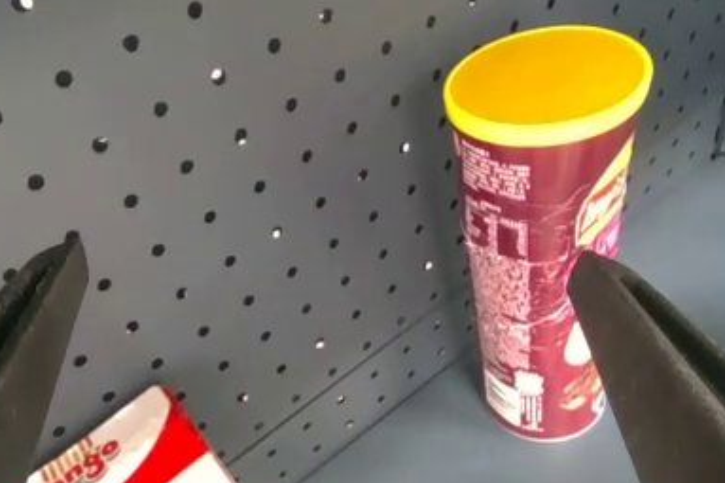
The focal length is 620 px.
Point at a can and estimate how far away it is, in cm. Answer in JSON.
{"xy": [546, 93], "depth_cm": 26.0}
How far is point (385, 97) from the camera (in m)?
0.28
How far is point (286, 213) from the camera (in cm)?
28.6
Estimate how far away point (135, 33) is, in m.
0.21
